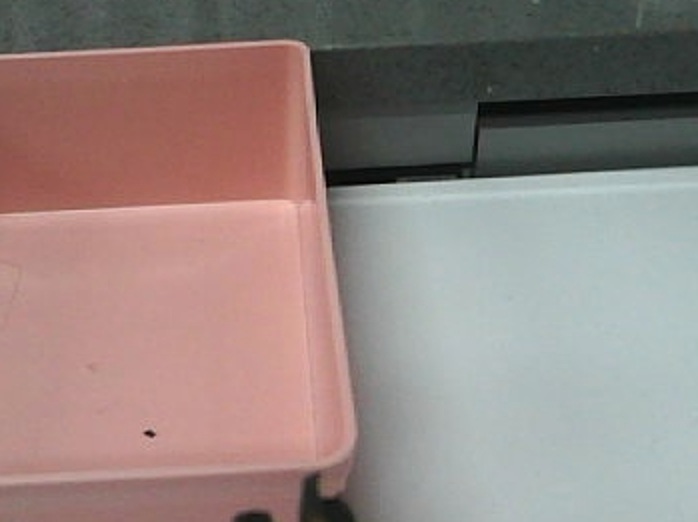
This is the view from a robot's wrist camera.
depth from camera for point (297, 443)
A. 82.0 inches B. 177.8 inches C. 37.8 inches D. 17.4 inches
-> D
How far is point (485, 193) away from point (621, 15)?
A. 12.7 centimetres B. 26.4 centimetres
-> A
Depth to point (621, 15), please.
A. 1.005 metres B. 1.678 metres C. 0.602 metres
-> C
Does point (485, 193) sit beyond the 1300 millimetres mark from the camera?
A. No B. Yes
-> A
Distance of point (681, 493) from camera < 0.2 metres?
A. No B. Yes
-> A
